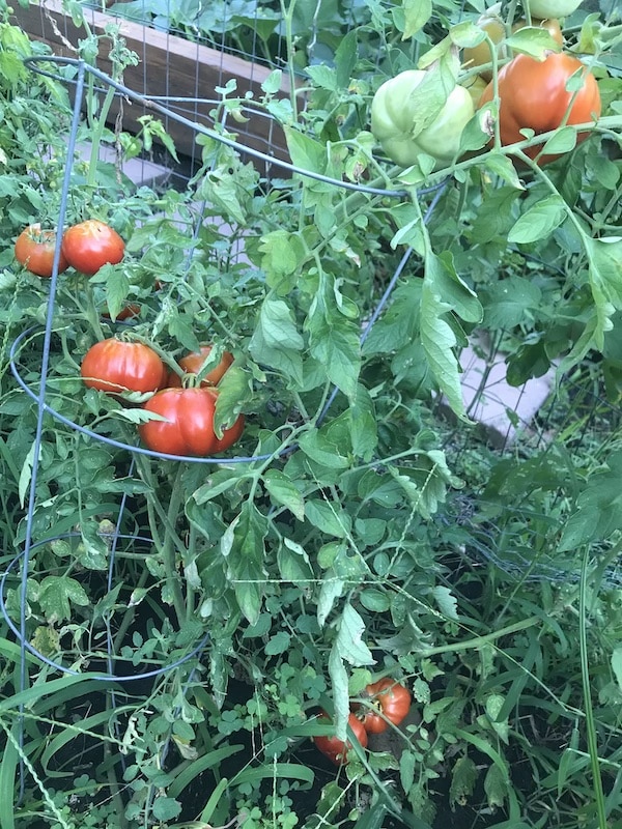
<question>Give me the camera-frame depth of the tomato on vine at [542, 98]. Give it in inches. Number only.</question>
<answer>33.4</answer>
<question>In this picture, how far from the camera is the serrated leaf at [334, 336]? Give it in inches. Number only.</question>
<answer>33.8</answer>
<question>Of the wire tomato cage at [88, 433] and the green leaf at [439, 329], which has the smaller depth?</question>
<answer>green leaf</answer>
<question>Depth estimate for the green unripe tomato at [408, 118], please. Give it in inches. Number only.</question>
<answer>32.6</answer>
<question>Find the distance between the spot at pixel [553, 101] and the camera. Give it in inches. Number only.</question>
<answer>33.4</answer>
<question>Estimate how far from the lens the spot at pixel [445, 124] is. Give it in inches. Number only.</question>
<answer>32.6</answer>
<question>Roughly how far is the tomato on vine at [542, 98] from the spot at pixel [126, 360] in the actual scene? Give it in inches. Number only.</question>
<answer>16.6</answer>
